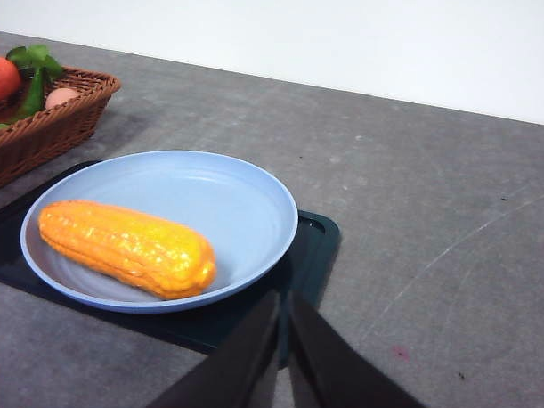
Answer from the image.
Q1. Which is further off, the point at 106,132 or the point at 229,177?
A1. point at 106,132

Q2. Which is further off, the point at 175,262 or the point at 186,89?
A2. point at 186,89

Q3. Which is further off, the point at 252,365 or the point at 394,46?
A3. point at 394,46

Q4. Please compute the straight-line distance between the point at 252,365 and the point at 202,85. In cm, please.
A4. 64.0

Q5. Looking at this photo, what's the depth of the point at 202,85? In cm, please.
A5. 66.7

